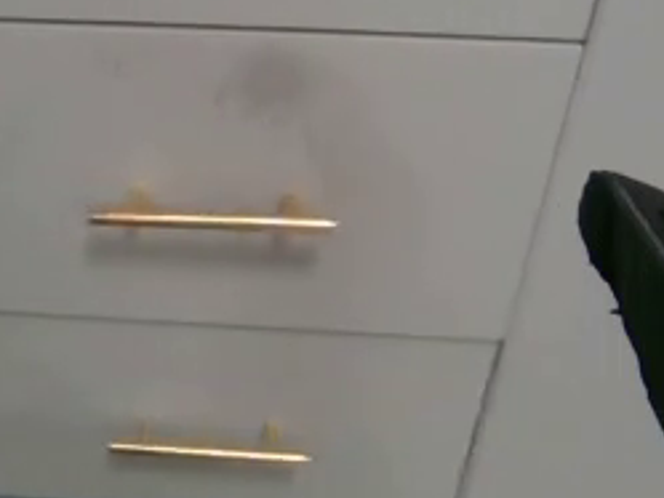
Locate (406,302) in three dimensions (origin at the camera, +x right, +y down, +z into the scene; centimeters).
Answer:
(5.0, 3.8, 64.1)

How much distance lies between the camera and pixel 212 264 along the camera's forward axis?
0.611 m

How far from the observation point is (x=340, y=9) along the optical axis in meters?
0.491

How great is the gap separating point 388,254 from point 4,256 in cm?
27.1

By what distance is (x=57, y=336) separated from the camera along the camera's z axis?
2.149 ft

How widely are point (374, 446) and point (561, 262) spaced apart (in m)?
0.235

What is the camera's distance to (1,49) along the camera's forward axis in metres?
0.492

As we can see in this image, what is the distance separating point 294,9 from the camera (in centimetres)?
48.8

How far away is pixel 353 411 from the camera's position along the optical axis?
720 mm

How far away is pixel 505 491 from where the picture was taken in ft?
2.618

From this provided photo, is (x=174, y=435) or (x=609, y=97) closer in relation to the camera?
(x=609, y=97)

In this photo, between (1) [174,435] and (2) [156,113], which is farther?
(1) [174,435]

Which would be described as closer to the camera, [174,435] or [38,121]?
[38,121]

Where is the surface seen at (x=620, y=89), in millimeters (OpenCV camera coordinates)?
(164, -93, 535)

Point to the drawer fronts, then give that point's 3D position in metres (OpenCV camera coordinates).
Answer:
(225, 163), at (-0.069, -0.055, 0.554)

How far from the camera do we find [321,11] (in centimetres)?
49.1

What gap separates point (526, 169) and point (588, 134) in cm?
4.1

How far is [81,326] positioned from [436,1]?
1.152 ft
